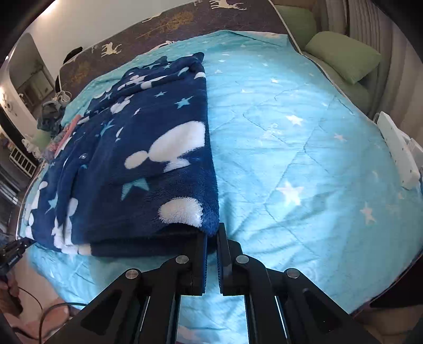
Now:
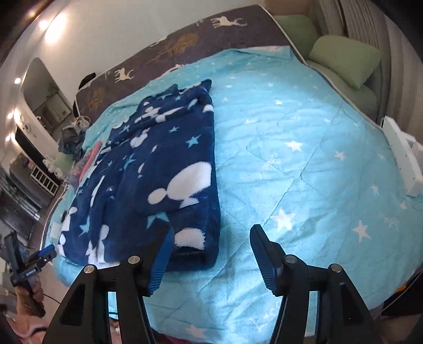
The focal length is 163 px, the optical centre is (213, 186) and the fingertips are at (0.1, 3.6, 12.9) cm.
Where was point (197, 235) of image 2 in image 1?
[192, 206]
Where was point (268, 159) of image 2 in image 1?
[268, 128]
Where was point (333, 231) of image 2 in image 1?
[343, 210]
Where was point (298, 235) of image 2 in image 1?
[308, 212]
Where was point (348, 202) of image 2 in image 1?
[353, 183]
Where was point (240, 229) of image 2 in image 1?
[241, 200]
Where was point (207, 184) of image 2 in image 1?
[200, 144]
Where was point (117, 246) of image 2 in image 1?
[87, 224]
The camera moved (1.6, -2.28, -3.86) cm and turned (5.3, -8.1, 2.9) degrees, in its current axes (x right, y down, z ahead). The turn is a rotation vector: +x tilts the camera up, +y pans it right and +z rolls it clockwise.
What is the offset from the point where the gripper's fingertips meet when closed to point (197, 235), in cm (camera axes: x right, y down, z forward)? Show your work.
In image 1: (192, 206)
Lens distortion: small
Without the rotation = (192, 206) rotated by (-5.3, 8.1, -2.9) degrees = (216, 222)
Disparity in x = 216 - 197 = 19 px
Pixels from centre = 216 - 213 = 3 px
Depth = (focal length * move right - pixels from centre * move ahead) / disparity = (163 * 1.6 - 3 * (-3.86)) / 19 = (260.8 - (-11.58)) / 19 = 272.38 / 19 = 14.3 cm
Right of the camera = (x - centre x) * depth / focal length = (197 - 213) * 14.3 / 163 = -1.4 cm
Down from the camera = (y - centre y) * depth / focal length = (235 - 186) * 14.3 / 163 = 4.3 cm
Offset = (right, down, depth) - fingertips = (-1.4, 4.3, 14.3) - (0.1, 3.6, 12.9) = (-1.5, 0.7, 1.4) cm
If I closed now, would that point be between the fingertips? maybe
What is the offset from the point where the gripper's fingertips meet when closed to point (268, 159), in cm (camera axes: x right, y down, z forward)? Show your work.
In image 1: (268, 128)
Lens distortion: too large to triangulate
Estimated depth: about 23.3 cm
Right of the camera: about 8.3 cm
Down from the camera: about -4.1 cm
Offset = (right, down, depth) - fingertips = (8.3, -4.1, 23.3) - (0.1, 3.6, 12.9) = (8.2, -7.7, 10.4) cm
If I closed now, would that point be between the fingertips? no
